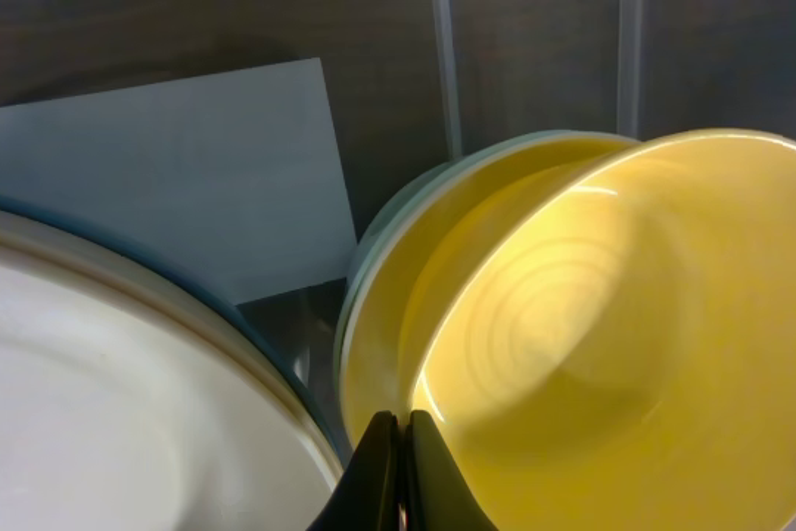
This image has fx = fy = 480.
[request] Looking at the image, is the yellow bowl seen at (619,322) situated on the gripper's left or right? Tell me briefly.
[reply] The yellow bowl seen at (619,322) is positioned to the gripper's right.
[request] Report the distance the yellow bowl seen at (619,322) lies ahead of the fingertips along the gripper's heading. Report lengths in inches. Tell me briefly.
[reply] The axial distance from the jaws to the yellow bowl seen at (619,322) is 2.2 in.
